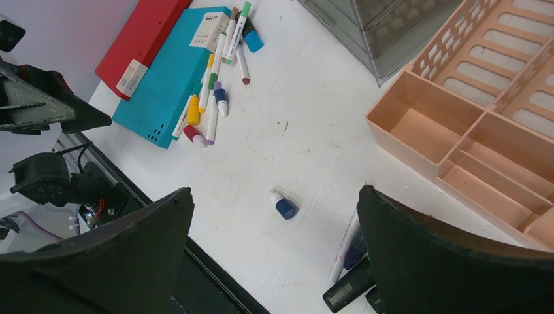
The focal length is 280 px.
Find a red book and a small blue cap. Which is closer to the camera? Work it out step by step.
Red book: at (137, 44), depth ≈ 67.7 cm
Small blue cap: at (285, 207), depth ≈ 37.6 cm
Comparison: 37.6 < 67.7
Answer: small blue cap
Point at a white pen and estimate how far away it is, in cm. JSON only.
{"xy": [231, 52], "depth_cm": 50.6}
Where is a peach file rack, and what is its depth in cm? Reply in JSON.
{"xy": [460, 118], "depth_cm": 28.2}
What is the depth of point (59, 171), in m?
0.52
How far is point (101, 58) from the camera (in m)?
0.78
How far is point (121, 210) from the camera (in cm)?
56.4
